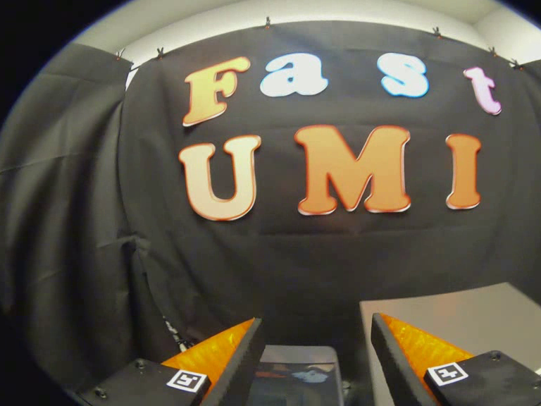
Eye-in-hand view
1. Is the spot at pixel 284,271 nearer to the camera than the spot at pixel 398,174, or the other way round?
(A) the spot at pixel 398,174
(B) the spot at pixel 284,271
A
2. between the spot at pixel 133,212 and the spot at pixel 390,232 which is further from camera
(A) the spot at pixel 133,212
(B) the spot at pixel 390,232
A
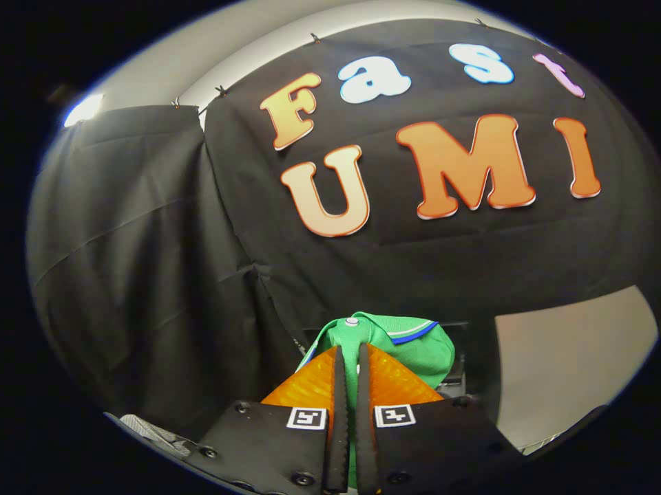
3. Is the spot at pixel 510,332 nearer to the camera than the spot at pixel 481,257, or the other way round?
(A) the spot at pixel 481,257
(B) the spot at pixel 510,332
B
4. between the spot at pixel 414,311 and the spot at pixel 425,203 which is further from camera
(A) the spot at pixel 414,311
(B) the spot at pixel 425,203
A
